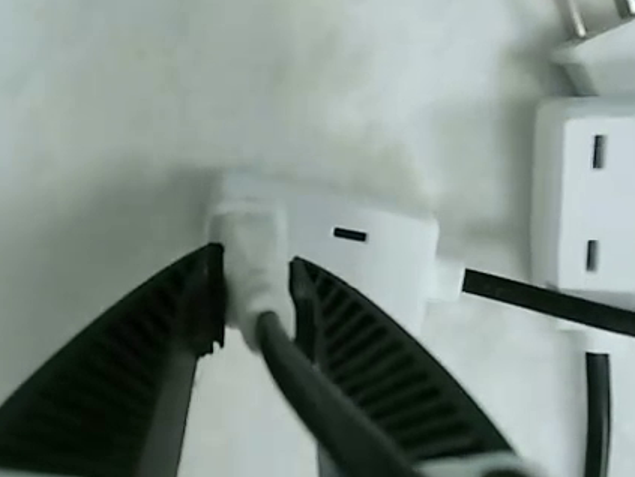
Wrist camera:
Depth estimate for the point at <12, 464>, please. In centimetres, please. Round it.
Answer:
~8cm
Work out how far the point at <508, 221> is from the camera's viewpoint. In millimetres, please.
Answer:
~163mm
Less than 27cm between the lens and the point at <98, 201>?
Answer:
yes
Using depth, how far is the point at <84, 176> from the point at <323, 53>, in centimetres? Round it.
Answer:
~6cm
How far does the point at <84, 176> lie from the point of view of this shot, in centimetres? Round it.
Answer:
~16cm
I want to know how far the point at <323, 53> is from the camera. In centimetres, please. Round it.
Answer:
~16cm
